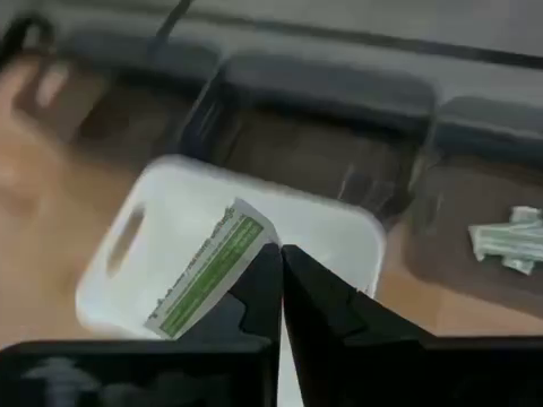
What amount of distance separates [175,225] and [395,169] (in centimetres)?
22.3

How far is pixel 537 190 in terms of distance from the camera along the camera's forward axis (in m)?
0.34

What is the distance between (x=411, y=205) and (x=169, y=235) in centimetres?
23.1

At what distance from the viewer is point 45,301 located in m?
0.35

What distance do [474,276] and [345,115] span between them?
0.631ft

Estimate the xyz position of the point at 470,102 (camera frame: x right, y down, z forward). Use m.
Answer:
(0.160, -0.082, 0.303)

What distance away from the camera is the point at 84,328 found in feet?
1.09

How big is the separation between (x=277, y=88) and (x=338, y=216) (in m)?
0.18

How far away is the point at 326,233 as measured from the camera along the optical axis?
1.000 ft

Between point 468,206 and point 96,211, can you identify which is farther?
point 96,211

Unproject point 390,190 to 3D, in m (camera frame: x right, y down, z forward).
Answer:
(0.115, -0.013, 0.361)

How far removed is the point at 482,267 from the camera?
12.47 inches

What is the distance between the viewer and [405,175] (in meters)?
0.37

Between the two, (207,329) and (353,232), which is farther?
(353,232)

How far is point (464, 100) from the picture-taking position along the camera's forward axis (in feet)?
0.99

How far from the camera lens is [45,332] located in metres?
0.33

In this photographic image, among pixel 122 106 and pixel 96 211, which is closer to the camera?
pixel 96 211

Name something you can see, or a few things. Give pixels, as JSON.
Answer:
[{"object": "green-striped packet", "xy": [207, 269]}]
